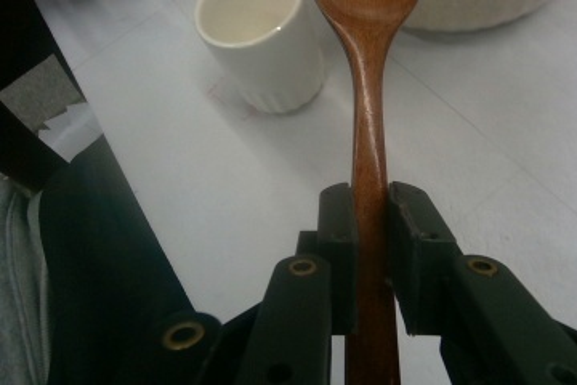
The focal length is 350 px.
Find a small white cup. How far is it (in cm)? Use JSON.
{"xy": [249, 47], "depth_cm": 18.0}
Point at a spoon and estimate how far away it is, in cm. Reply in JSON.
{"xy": [369, 358], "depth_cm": 8.6}
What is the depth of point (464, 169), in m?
0.20
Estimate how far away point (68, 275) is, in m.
0.29
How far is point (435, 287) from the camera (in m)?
0.07
